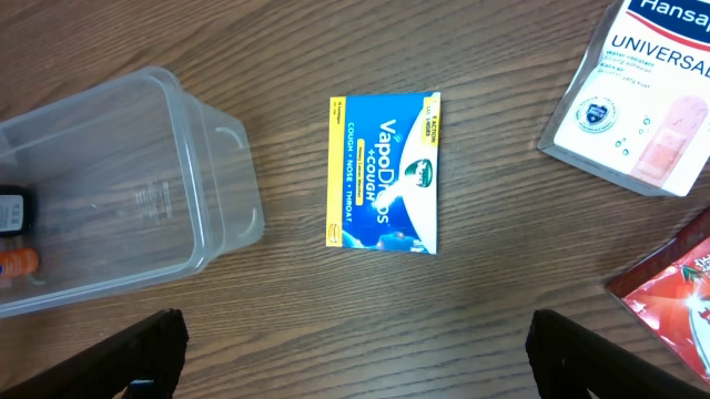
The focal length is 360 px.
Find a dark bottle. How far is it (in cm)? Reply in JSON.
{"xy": [18, 210], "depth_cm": 36.0}
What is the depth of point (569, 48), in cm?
25.1
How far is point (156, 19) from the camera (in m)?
0.340
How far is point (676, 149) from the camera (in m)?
0.204
